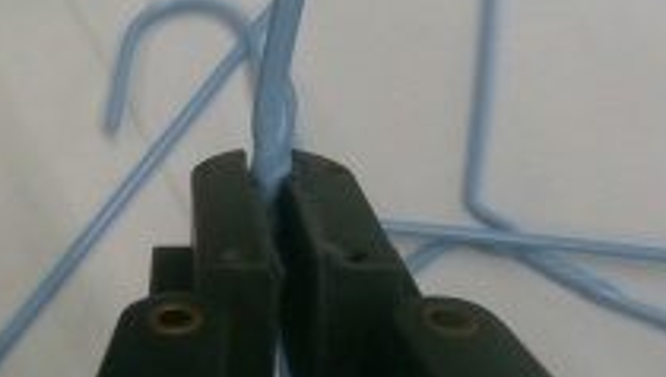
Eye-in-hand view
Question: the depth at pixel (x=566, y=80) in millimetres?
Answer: Maybe 272 mm.

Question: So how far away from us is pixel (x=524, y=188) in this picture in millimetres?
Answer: Pixel (x=524, y=188) sits about 253 mm away.

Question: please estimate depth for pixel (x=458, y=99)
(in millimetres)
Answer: It's roughly 259 mm from the lens.

